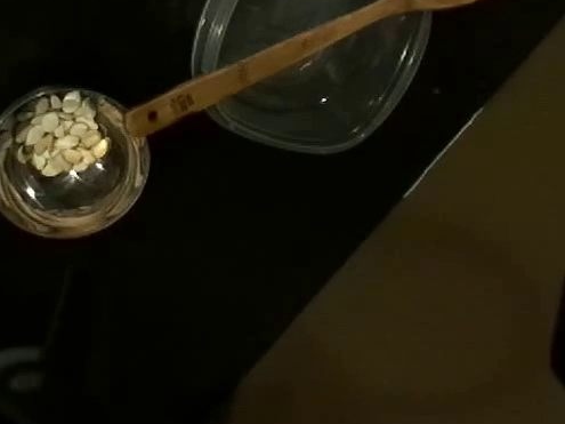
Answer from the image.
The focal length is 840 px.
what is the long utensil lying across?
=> the clear plastic container
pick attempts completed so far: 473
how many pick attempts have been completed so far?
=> 473 pick attempts have been completed so far.
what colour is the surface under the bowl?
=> it's black, or very dark.
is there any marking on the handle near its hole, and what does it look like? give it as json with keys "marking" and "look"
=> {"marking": true, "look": "small dark printed or burned-in mark"}
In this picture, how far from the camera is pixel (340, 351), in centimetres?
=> Its depth is about 78.9 centimetres.
